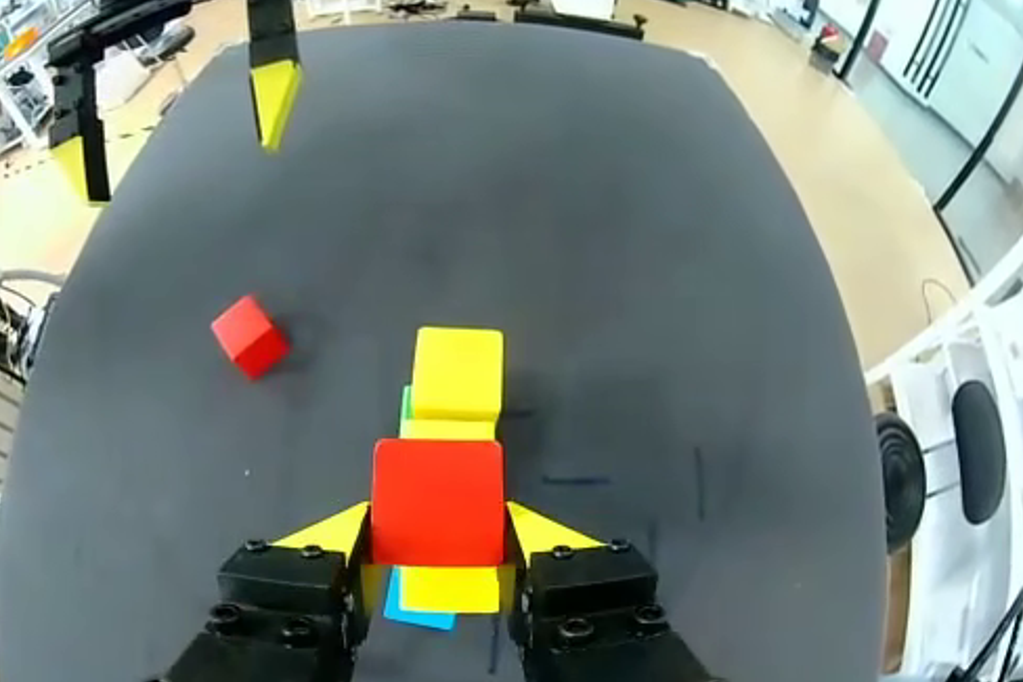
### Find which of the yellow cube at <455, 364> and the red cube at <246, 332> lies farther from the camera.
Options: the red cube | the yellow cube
the red cube

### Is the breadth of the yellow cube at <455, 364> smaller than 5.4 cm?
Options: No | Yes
Yes

